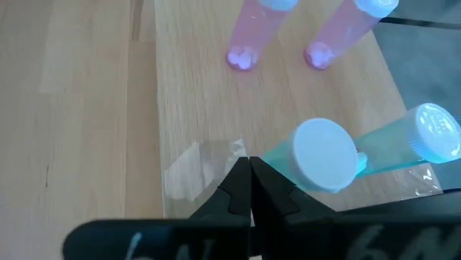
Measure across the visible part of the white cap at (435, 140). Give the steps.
True size ≈ 2.8 cm
Endpoints: (429, 103), (440, 163)
Size in pixels = √((440 - 429)² + (163 - 103)²) = 61 px
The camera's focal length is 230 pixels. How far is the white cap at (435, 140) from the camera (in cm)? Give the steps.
Distance = focal length × true size / size in pixels = 230 × 2.8 / 61 = 10.6 cm
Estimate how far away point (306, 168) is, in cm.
8.1
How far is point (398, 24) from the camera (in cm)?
197.6
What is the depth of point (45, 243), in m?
0.218
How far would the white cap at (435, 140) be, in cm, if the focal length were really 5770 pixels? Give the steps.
Distance = focal length × true size / size in pixels = 5770 × 2.8 / 61 = 264.9 cm
